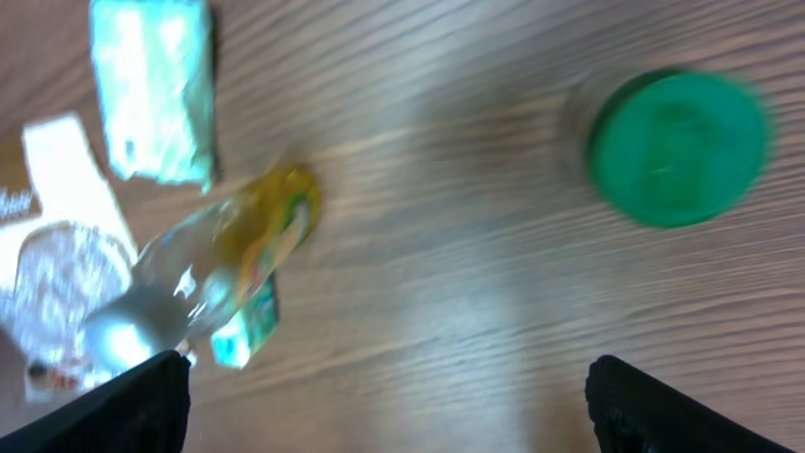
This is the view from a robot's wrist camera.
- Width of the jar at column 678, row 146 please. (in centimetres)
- 6.5 centimetres
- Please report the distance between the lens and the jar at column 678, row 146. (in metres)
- 0.161 metres
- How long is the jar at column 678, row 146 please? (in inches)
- 4.2 inches
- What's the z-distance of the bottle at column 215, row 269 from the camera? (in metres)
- 0.174 metres
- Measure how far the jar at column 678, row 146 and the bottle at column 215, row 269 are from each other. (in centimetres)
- 19.6 centimetres
